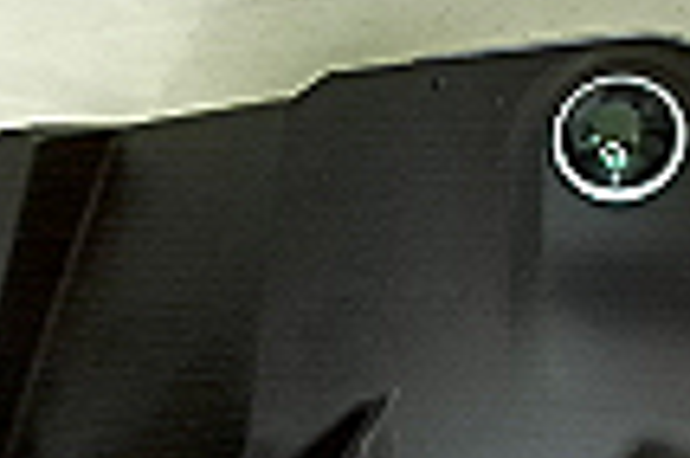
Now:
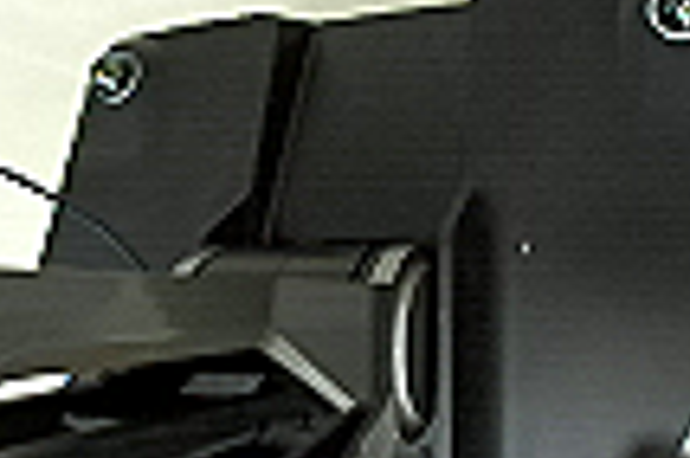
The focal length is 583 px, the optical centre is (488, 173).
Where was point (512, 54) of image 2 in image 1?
[332, 216]
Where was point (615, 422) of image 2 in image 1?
out of view
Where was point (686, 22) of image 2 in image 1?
[619, 166]
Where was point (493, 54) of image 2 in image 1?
[302, 215]
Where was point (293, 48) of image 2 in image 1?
[64, 176]
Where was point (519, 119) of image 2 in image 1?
[335, 340]
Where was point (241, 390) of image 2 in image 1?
out of view
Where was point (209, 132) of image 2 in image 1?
out of view
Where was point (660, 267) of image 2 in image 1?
out of view
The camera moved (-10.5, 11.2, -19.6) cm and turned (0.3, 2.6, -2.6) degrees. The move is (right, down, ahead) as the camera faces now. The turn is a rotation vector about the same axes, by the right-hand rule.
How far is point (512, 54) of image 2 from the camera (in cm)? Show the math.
Match in image 1: (332, 216)
Lens distortion: small
Without the rotation = (332, 216) rotated by (-0.3, -2.6, 2.6) degrees = (301, 212)
Disparity in x = 301 - 512 = -211 px
Pixels from centre = 301 - 488 = -187 px
Depth = (focal length * move right - pixels from centre * move ahead) / disparity = (583 * (-10.5) - (-187) * (-19.6)) / (-211) = (-6121.5 - 3665.2) / (-211) = -9786.7 / (-211) = 46.4 cm
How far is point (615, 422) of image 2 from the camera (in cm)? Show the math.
Match in image 1: out of view, so can't triangulate
Depth by eye: about 37.4 cm
